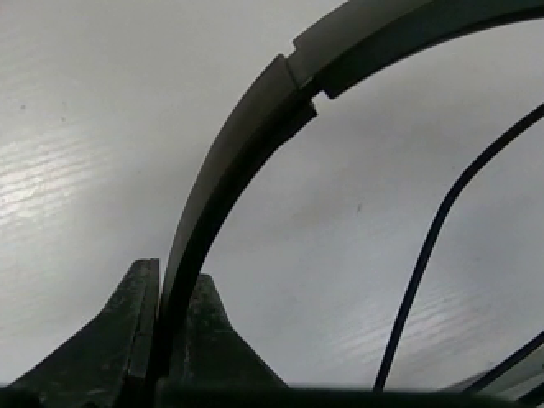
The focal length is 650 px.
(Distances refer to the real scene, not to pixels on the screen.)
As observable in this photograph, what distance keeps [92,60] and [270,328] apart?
0.163 metres

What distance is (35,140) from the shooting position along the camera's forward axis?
0.305 meters

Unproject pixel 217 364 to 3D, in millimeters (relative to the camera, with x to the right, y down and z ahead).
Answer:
(-7, 22, 87)

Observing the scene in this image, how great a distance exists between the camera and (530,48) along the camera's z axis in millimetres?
374

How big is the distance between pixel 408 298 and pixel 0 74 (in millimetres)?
239

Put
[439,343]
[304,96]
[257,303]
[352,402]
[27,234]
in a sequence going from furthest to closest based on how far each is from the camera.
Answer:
1. [439,343]
2. [257,303]
3. [27,234]
4. [304,96]
5. [352,402]

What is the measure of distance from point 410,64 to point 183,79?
123 millimetres

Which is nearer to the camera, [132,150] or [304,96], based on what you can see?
[304,96]

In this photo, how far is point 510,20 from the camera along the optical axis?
0.087m

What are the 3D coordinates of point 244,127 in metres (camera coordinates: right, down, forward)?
(-0.004, -0.012, 0.098)

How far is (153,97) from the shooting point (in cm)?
32.0

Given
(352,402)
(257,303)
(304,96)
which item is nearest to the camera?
(352,402)

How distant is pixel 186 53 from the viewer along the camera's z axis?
1.062 ft

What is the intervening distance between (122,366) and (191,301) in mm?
29

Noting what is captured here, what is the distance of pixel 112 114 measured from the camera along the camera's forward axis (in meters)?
0.315

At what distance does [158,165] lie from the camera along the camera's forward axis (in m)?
0.321

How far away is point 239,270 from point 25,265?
0.351 ft

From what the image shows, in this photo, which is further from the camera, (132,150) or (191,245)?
(132,150)

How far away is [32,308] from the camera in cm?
30.6

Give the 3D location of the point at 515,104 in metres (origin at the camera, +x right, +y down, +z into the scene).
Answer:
(0.133, -0.055, 0.372)

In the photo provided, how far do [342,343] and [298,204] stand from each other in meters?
0.077

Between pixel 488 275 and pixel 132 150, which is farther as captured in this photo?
pixel 488 275

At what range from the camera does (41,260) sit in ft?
1.006
